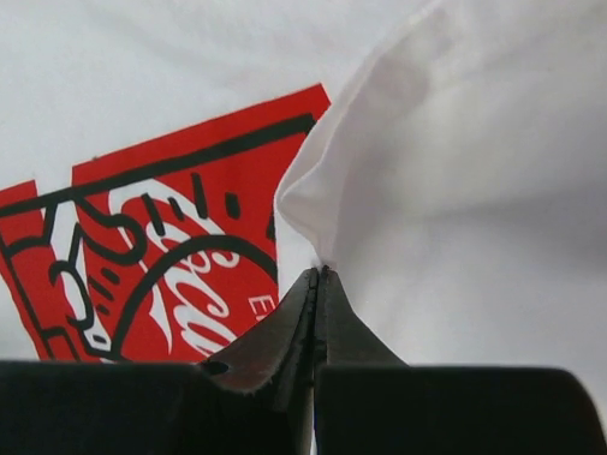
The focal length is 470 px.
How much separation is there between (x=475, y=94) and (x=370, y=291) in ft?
0.28

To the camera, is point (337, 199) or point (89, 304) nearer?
point (337, 199)

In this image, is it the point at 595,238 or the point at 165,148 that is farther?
the point at 165,148

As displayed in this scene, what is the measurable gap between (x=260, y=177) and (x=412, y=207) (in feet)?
0.22

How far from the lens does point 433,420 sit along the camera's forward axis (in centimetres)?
3.1

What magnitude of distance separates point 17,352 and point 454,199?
0.31 metres

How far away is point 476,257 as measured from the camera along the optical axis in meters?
0.17

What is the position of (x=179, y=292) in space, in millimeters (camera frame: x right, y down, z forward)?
(-62, 33, 244)

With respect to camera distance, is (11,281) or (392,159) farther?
(11,281)

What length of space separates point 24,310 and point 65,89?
0.16m

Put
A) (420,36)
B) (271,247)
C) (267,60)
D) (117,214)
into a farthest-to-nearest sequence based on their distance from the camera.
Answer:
(117,214), (271,247), (267,60), (420,36)

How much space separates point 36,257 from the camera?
0.29 m

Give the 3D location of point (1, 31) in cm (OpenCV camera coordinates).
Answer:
(-15.0, -9.8, 24.2)

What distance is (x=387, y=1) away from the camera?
0.508ft

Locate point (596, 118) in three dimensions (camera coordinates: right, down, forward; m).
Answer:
(0.091, -0.034, 0.138)

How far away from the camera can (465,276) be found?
17.3 cm

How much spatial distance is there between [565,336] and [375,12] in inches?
5.24

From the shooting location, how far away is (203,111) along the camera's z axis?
202 mm

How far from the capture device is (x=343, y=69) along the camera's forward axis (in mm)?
168

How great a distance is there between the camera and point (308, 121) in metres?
0.18

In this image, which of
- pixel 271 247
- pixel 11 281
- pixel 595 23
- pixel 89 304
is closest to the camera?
pixel 595 23

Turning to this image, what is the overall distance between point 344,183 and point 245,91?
0.05 meters

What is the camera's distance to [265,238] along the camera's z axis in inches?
8.24
